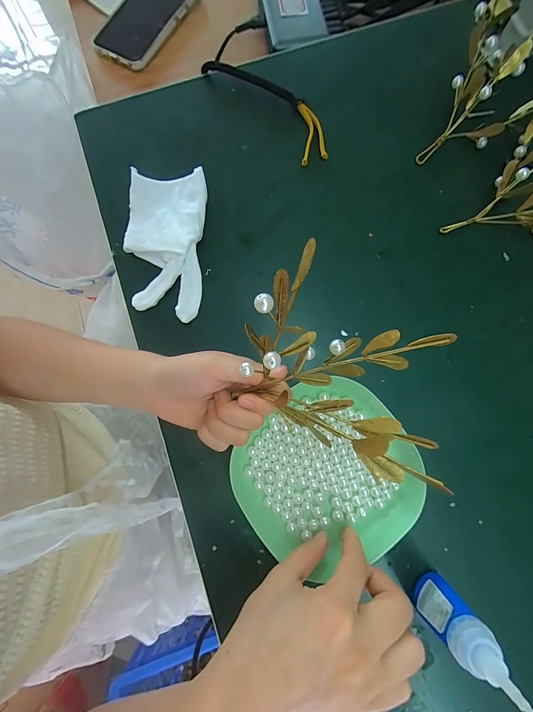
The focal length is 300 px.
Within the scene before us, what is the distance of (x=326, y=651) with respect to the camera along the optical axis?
166 millimetres

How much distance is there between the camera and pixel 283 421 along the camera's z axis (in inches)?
10.69

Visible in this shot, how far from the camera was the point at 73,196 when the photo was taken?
441 mm

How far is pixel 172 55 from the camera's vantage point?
40.7cm

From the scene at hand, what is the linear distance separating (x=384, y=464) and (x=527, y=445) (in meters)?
0.218

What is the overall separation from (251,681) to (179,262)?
31.2cm

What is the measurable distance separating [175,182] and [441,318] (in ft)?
1.007

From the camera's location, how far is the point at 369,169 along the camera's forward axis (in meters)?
0.320

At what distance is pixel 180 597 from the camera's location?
0.385 meters

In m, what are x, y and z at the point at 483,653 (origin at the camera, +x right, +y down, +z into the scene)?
(0.133, 0.182, 0.183)

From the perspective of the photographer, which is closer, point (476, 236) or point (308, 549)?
point (308, 549)

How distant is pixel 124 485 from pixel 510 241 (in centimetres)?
48.4

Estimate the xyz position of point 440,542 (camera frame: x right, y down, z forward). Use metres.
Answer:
(0.153, 0.164, 0.262)

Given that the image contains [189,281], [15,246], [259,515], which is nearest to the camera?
[259,515]

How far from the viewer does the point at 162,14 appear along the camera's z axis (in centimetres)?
37.9

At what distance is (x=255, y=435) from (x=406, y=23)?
20.50 inches

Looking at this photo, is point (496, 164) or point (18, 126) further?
point (18, 126)

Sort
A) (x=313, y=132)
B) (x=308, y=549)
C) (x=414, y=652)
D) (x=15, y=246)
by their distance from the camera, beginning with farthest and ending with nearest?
(x=15, y=246), (x=313, y=132), (x=308, y=549), (x=414, y=652)

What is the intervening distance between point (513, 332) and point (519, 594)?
232mm

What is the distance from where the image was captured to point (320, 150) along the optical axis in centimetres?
32.4

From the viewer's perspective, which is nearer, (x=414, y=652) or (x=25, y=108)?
(x=414, y=652)

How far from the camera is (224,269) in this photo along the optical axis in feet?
1.014

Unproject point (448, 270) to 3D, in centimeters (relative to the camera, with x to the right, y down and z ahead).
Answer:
(18.8, -8.9, 30.8)
